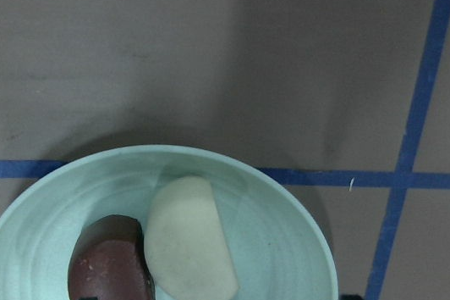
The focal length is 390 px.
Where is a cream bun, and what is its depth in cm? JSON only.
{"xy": [190, 242], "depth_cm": 18.4}
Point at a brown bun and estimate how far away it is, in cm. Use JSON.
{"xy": [113, 279], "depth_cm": 18.9}
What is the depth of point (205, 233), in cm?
18.4
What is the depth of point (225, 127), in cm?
20.8
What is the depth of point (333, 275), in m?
0.210
